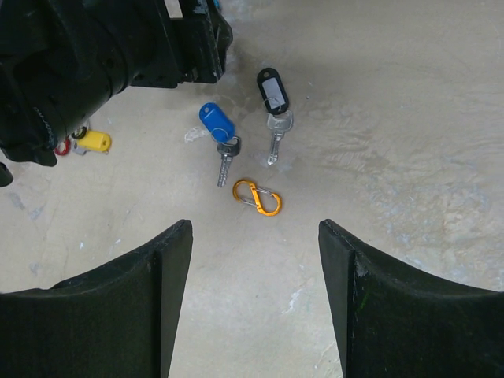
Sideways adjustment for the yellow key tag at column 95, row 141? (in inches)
With respect to the gripper tips, the lateral displacement of the yellow key tag at column 95, row 141 is 7.4 inches to the left.
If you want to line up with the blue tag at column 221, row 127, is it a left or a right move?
To center on the blue tag at column 221, row 127, the arm must translate left.
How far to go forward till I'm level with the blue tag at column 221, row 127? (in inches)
The approach-axis offset between the TCP and the blue tag at column 221, row 127 is 6.3 inches.
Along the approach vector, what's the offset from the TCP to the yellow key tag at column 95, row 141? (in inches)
For the fingertips to be even with the yellow key tag at column 95, row 141, the arm must advance 7.5 inches.
